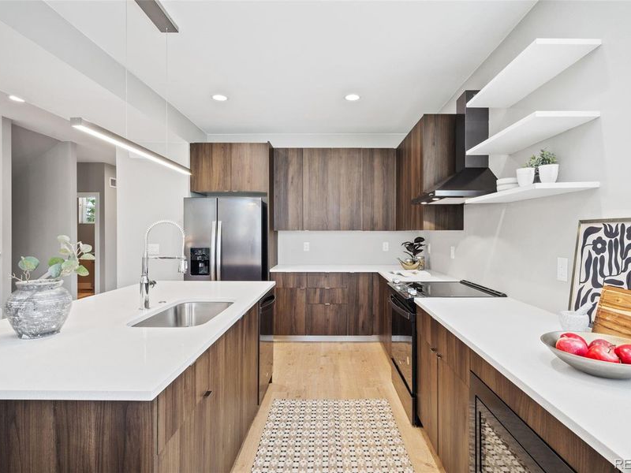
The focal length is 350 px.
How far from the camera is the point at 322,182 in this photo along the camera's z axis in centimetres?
436

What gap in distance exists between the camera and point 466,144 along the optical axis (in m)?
2.54

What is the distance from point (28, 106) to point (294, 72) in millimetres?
3201

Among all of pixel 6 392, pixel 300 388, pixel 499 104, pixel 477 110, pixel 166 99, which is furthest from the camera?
pixel 166 99

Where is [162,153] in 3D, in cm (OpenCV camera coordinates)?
(-181, -99, 420)

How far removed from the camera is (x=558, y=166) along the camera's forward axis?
1.68m

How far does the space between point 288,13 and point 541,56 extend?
1409mm

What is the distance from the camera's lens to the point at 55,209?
19.0 ft

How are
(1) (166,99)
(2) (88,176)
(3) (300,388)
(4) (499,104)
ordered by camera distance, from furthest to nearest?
1. (2) (88,176)
2. (1) (166,99)
3. (3) (300,388)
4. (4) (499,104)

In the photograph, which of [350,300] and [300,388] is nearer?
[300,388]

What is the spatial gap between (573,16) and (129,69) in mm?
3041

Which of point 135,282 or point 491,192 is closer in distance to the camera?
point 491,192

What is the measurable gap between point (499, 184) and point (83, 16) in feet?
8.85

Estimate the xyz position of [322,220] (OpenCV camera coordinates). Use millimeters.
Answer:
(101, -203, 4371)

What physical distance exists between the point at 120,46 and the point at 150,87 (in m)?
0.73

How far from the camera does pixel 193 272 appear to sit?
3.95m

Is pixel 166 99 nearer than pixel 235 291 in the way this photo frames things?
No

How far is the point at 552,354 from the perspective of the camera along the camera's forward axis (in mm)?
1202

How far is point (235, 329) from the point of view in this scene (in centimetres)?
191

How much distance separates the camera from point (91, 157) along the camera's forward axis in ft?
22.5

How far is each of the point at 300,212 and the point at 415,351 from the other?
8.13ft

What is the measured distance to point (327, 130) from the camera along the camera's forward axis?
4470 millimetres

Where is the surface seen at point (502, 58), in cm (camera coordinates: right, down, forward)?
(126, -120, 228)
